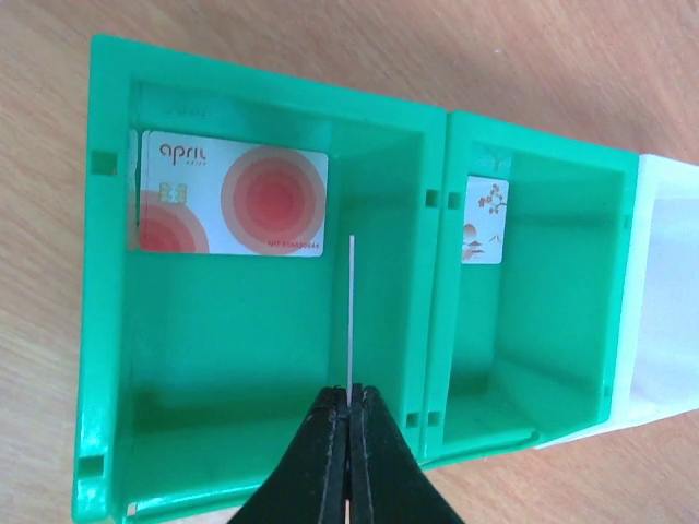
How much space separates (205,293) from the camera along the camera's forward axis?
0.687 ft

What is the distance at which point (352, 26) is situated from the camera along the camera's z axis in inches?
9.00

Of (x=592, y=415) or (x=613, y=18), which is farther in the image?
(x=613, y=18)

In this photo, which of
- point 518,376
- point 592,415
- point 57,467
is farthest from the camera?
point 518,376

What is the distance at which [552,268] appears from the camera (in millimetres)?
249

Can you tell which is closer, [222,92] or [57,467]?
[222,92]

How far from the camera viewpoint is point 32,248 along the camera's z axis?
0.179 m

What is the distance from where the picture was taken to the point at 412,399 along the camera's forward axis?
17.0 centimetres

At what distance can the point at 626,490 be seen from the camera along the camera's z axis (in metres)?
0.371

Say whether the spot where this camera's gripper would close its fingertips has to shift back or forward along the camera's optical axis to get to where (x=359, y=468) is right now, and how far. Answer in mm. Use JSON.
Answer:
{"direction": "back", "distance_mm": 33}

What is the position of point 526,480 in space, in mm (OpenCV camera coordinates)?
(135, 166, 317)

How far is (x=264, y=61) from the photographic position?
212 millimetres

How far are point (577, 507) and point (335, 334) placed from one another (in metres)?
0.275

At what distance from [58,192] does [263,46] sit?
0.117 m

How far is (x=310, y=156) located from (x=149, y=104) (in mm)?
85

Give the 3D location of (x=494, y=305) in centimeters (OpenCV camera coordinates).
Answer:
(9.8, 3.1, 28.3)

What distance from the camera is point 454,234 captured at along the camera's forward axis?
0.170 meters

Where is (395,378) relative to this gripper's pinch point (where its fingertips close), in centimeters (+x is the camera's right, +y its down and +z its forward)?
(1.9, 1.4, 7.7)

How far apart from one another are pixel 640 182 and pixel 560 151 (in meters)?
0.058

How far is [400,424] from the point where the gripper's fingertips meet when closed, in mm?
83

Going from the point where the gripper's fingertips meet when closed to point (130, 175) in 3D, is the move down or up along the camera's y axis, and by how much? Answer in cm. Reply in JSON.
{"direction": "up", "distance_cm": 6.1}

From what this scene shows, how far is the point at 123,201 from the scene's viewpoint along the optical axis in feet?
0.407

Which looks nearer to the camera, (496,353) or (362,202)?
(362,202)

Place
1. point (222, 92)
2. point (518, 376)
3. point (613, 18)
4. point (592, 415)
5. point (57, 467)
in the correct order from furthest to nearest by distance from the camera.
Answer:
point (613, 18), point (518, 376), point (592, 415), point (57, 467), point (222, 92)

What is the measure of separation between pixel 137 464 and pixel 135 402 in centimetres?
2.9

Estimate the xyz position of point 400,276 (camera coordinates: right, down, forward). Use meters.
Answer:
(0.022, 0.007, 0.173)

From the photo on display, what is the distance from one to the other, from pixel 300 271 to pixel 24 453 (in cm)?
14.7
